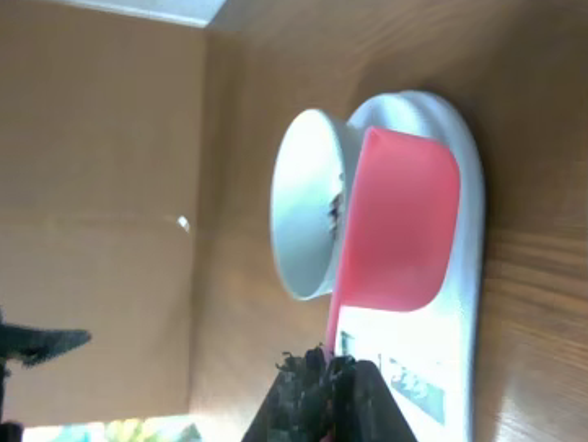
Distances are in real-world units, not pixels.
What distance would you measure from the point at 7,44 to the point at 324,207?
34.82 inches

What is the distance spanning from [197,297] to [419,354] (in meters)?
0.81

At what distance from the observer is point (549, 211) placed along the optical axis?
10.11 inches

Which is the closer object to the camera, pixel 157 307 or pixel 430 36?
pixel 430 36

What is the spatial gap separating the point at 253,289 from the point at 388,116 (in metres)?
0.45

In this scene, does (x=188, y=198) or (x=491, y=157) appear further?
(x=188, y=198)

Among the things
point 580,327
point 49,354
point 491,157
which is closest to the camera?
point 580,327

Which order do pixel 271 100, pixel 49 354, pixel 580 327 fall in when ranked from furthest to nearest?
1. pixel 271 100
2. pixel 49 354
3. pixel 580 327

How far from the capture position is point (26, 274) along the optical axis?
104.5 cm

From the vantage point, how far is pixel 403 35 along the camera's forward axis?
1.284ft

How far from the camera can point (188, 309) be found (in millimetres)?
1142

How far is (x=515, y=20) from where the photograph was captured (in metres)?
0.28

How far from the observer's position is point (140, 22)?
107.8 centimetres

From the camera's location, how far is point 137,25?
3.536 ft

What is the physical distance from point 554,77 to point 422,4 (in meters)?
0.15

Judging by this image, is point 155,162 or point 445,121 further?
point 155,162

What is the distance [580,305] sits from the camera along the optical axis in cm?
23.8

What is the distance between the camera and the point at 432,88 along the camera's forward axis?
35.5cm

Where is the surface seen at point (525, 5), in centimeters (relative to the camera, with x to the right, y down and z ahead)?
(12.7, -11.8, 27.4)

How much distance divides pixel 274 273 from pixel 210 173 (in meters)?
0.42

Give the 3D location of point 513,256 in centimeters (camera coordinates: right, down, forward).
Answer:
(12.0, 2.0, 27.9)

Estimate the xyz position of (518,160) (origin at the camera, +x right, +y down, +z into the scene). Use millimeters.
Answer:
(123, -33, 277)

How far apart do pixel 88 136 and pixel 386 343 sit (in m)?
0.87
